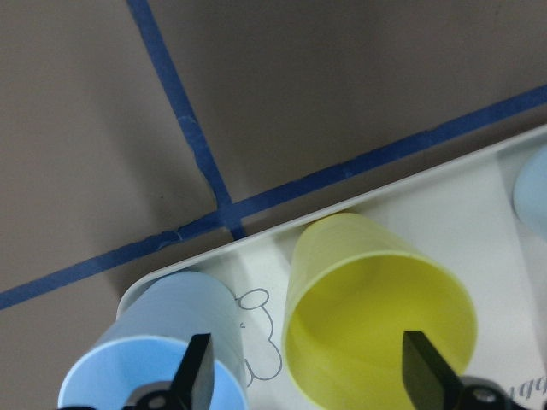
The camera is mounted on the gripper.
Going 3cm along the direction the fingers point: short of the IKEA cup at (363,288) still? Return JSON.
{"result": true}
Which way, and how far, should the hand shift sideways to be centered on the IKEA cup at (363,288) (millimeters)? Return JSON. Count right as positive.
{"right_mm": 38}
